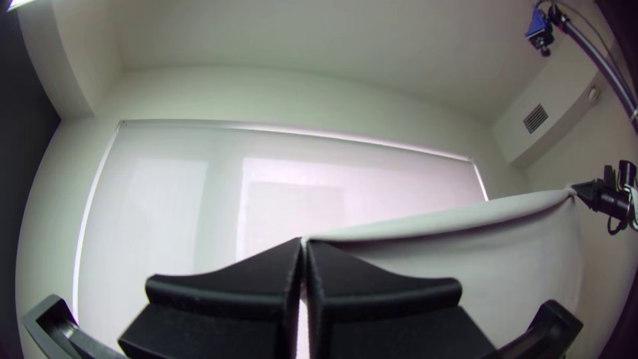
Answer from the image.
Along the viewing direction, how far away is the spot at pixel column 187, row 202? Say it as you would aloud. Twenty-seven inches.
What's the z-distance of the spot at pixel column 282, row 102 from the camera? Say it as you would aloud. Thirty-six inches.
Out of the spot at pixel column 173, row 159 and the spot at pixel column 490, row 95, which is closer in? The spot at pixel column 173, row 159.
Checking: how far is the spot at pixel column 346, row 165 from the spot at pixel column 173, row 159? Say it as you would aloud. Twenty-five inches.
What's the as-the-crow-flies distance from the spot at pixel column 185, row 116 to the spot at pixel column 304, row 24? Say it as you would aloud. Twenty-five inches.
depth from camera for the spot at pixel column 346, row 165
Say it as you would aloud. Thirty-three inches.
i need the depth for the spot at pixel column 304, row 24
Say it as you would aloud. Thirty-three inches.
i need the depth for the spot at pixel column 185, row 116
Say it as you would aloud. Thirty-three inches.
